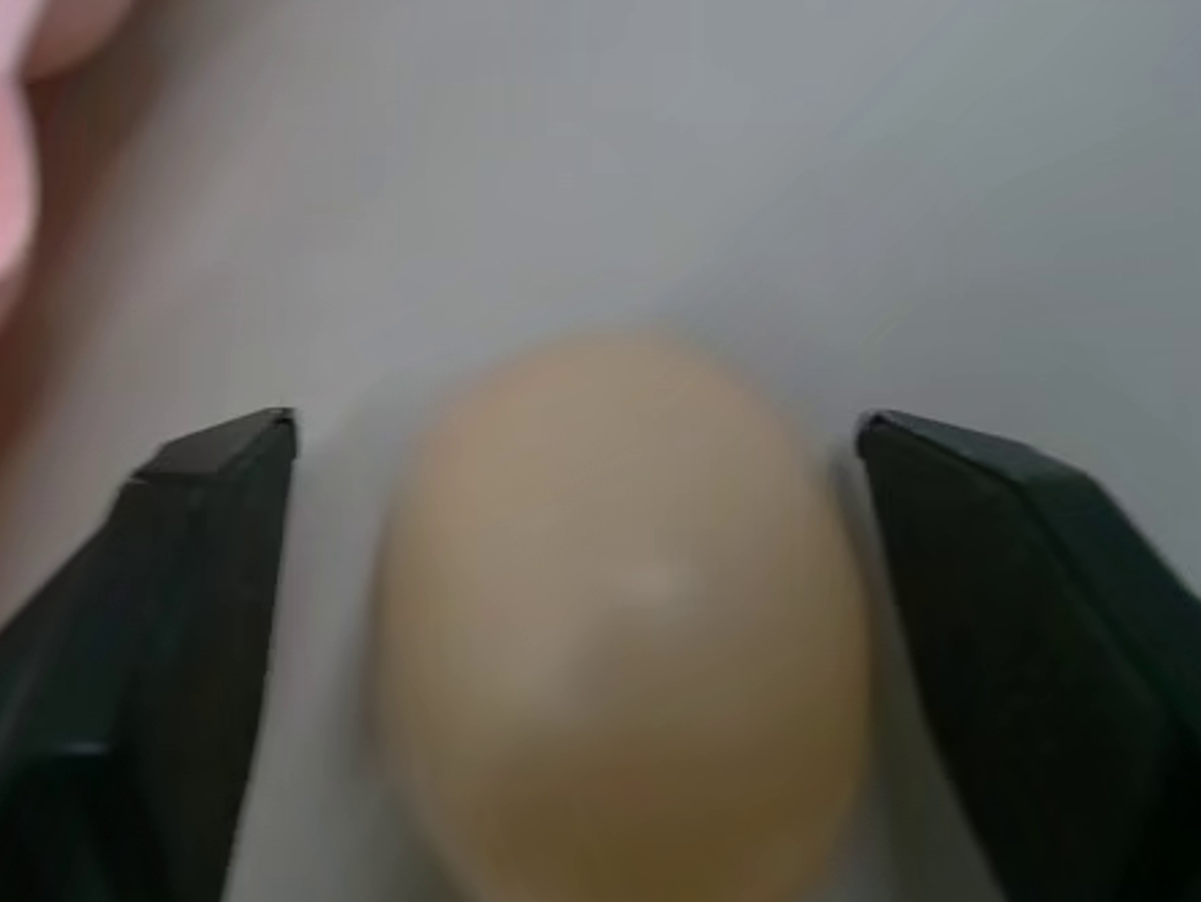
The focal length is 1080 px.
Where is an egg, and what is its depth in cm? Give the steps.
Location: (620, 599)
Endpoints: (378, 664), (864, 640)
Span in pixels = sqrt((864 - 378)^2 + (664 - 640)^2) = 487 px
True span: about 3.9 cm
Distance = focal length * true span / span in pixels = 1080 * 3.9 / 487 = 8.6 cm
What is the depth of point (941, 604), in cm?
8.6
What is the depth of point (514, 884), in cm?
7.6
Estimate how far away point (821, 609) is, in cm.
8.2
